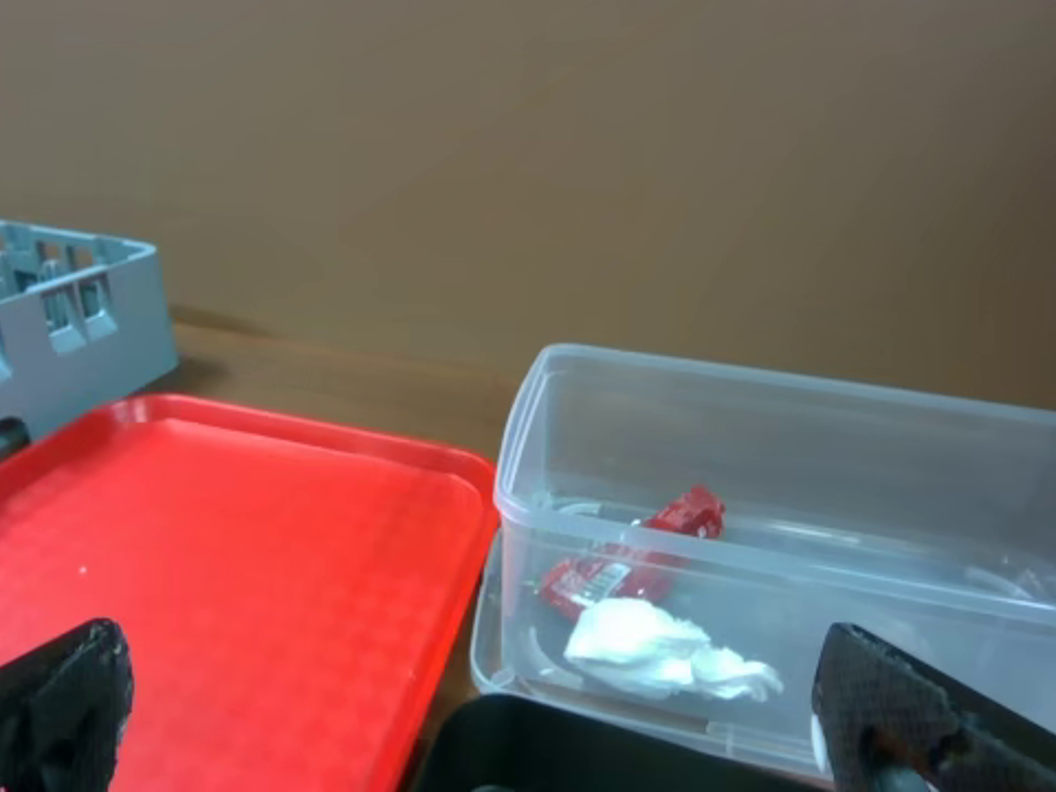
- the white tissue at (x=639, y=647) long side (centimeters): 7.2
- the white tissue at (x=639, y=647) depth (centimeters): 29.5
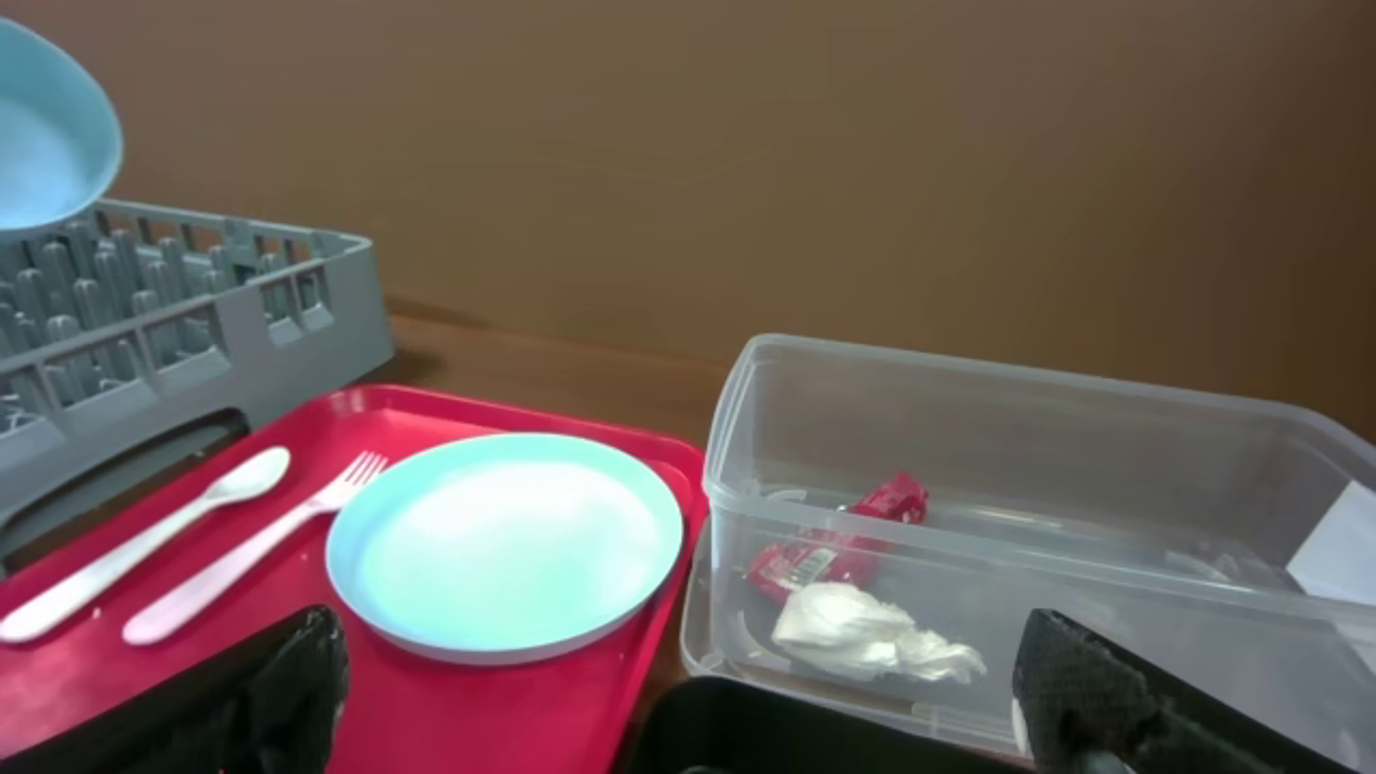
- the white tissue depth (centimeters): 29.6
